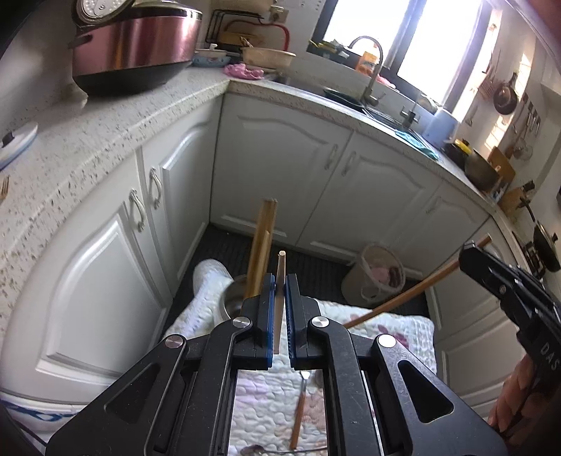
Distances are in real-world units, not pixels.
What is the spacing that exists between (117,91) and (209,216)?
0.788m

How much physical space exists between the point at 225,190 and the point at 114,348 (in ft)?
2.453

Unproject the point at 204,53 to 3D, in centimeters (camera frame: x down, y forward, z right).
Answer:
(-71.5, 62.7, -29.8)

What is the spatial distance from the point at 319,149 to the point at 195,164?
42.4 centimetres

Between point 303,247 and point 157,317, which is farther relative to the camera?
point 303,247

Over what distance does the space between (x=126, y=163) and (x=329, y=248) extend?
0.977 metres

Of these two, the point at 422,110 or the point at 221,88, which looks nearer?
the point at 221,88

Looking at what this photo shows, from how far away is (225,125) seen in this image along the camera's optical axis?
0.695m

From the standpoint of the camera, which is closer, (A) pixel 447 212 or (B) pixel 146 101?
(B) pixel 146 101

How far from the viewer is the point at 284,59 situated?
28.42 inches

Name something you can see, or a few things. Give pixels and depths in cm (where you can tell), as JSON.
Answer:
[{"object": "quilted mat", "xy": [396, 326], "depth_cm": 41.9}, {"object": "steel utensil cup", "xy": [233, 298], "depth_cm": 28.0}, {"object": "light wooden chopstick", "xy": [281, 267]}, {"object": "speckled counter", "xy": [105, 140], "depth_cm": 20.3}, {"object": "waste bin", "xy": [380, 277]}]

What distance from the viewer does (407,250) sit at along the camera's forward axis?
1019mm

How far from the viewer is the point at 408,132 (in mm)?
892

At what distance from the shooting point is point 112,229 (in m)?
0.294

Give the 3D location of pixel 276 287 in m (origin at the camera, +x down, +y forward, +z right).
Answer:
(0.033, 0.118, 0.000)

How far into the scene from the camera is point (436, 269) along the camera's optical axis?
1086mm

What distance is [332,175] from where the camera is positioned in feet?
2.594

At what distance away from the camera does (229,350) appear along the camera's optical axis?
6.4 centimetres
